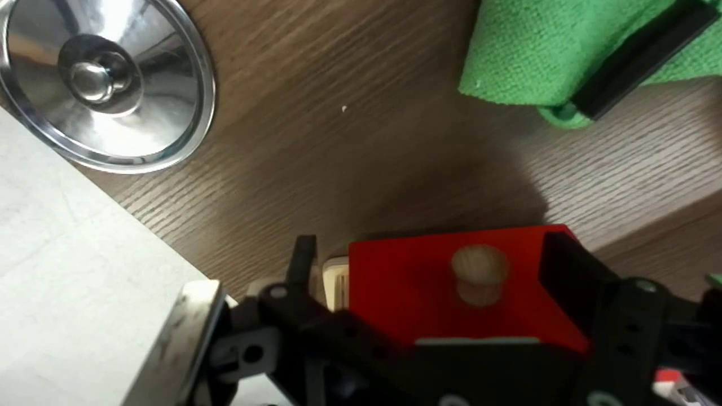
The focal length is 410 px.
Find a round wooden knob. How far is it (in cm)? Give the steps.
Position in the image: (479, 270)
Edges: (476, 245), (487, 306)
Size in pixels = sqrt((487 - 476)^2 + (306 - 245)^2) = 62 px
Actual size ≈ 2.5 cm
Distance = focal length * actual size / size in pixels = 410 * 2.5 / 62 = 16.5 cm
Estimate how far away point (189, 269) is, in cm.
115.7
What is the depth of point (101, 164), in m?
0.210
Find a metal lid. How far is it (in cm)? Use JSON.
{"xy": [108, 85], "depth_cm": 18.7}
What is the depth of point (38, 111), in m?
0.196
